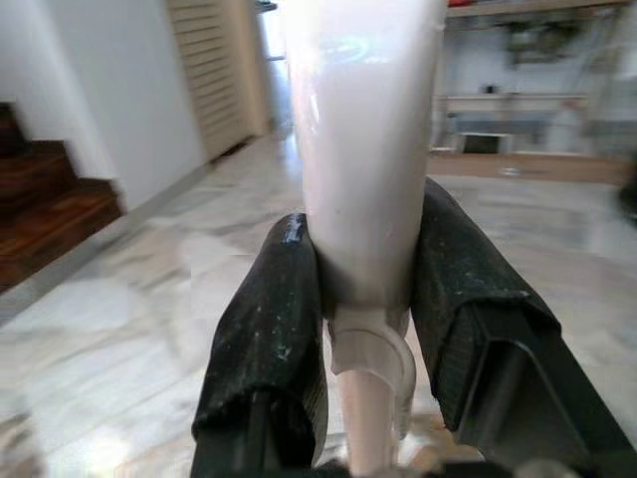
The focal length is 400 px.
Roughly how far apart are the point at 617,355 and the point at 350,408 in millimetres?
1116

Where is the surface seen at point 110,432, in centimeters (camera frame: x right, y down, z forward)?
(-48.4, 46.0, 93.7)

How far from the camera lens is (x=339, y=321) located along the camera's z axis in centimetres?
8.0

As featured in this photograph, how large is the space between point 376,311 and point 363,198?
2.4cm

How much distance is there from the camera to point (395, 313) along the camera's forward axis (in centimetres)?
7.9

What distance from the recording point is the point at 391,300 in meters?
0.077

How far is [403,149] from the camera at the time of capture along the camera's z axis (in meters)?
0.063

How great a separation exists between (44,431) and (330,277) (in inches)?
46.77

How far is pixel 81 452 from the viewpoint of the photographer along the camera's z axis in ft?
2.976

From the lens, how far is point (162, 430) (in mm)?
929

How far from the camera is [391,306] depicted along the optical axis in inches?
3.07

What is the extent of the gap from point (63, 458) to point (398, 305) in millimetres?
1120

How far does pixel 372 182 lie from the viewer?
0.064 metres

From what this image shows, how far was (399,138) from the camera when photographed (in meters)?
0.062

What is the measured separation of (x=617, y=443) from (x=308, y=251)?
6.8cm

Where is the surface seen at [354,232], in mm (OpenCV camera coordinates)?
(6, 0, 69)

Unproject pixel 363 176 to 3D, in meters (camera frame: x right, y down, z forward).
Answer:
(0.007, -0.009, 0.064)
